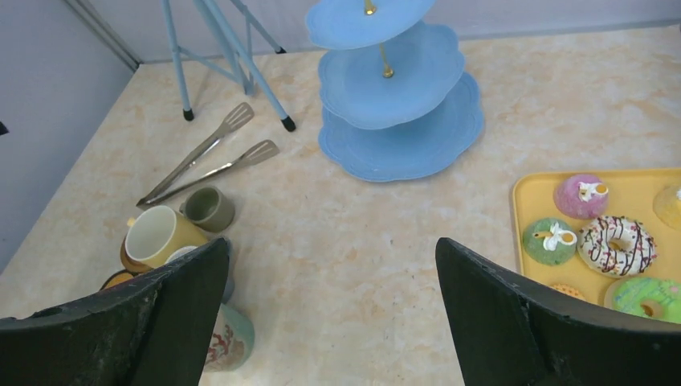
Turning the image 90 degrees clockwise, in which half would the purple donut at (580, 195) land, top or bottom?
bottom
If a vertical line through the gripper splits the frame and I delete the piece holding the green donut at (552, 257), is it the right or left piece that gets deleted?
right
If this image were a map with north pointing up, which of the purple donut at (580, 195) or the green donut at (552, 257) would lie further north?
the purple donut
